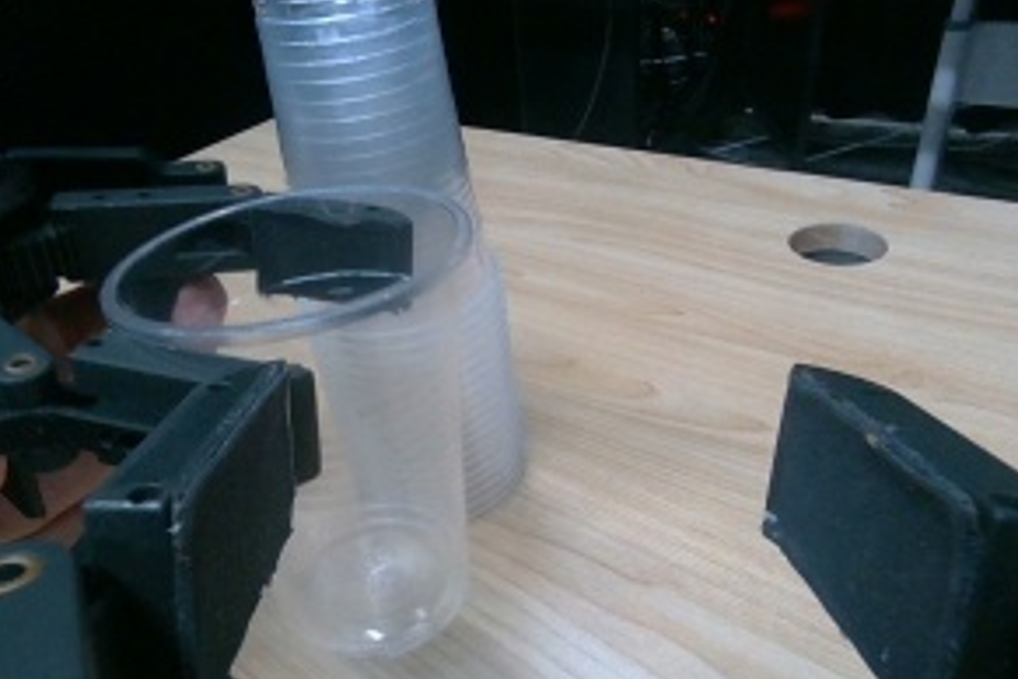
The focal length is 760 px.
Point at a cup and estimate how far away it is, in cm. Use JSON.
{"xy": [372, 358], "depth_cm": 14.3}
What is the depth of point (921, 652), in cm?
7.3
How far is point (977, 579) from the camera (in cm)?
6.7
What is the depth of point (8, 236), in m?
0.172
